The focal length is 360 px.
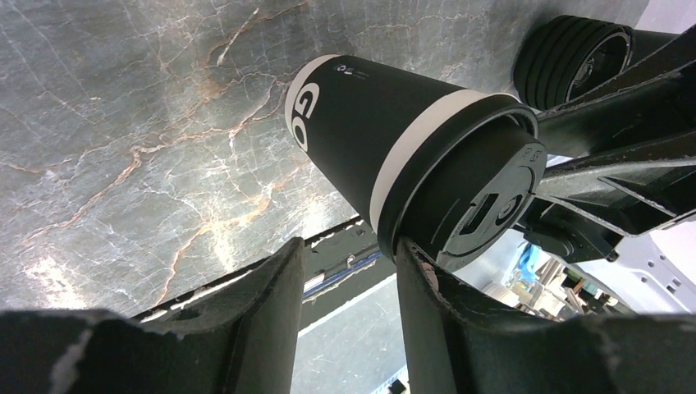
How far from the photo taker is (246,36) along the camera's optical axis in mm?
173

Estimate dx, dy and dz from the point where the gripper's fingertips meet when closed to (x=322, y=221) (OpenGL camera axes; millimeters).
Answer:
(-23, 0, -141)

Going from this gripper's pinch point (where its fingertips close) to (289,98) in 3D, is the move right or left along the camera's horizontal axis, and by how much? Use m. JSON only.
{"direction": "left", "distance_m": 0.034}

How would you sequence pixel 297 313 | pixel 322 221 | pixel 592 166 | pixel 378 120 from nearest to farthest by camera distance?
pixel 297 313 → pixel 378 120 → pixel 592 166 → pixel 322 221

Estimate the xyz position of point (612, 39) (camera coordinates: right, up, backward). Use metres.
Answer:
(0.233, 0.142, -0.316)

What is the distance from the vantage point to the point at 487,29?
11.51 inches

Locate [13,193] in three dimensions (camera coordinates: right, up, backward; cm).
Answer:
(-14.2, 0.2, -14.7)

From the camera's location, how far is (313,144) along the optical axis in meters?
0.18

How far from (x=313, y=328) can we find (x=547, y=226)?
0.949 ft

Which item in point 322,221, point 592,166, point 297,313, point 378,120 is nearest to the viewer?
point 297,313

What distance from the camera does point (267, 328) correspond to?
8.1cm

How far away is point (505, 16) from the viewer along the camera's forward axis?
29.9 cm

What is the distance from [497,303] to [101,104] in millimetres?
169

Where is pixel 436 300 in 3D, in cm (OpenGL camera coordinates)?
(1.9, -2.3, -8.1)

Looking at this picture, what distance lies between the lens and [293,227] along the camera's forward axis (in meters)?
0.27

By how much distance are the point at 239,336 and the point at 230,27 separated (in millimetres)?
153

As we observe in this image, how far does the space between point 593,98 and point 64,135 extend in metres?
0.25

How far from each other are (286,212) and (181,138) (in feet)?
0.32

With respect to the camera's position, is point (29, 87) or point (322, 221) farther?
point (322, 221)

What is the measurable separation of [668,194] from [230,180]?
24.1 cm

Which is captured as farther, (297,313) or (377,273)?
(377,273)

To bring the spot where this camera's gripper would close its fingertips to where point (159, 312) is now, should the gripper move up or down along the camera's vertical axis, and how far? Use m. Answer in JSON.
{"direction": "down", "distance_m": 0.057}

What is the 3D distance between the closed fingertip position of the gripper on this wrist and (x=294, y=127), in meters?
0.08

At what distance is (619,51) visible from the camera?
328 mm

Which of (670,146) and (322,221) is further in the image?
(322,221)

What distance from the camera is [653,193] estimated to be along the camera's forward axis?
183 mm

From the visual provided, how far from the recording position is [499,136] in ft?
0.43
